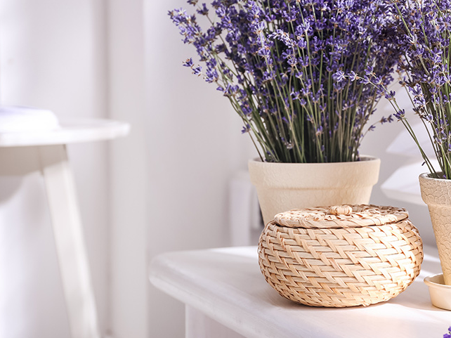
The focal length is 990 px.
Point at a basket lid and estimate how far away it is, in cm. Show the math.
Position in the image: (341, 217)
Endpoints: (275, 220), (407, 214)
Span in pixels = √((407 − 275)² + (220 − 214)²) = 132 px
True span ≈ 14.1 cm
Depth = focal length × true span / span in pixels = 990 × 14.1 / 132 = 105.8 cm
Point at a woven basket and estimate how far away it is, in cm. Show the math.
Position in the image: (340, 255)
Endpoints: (259, 256), (421, 252)
Span in pixels = √((421 − 259)² + (256 − 252)²) = 162 px
True span ≈ 16.6 cm
Depth = focal length × true span / span in pixels = 990 × 16.6 / 162 = 101.4 cm
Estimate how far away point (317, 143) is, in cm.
119.4
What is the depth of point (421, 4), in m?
1.036
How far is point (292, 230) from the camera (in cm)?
102.3
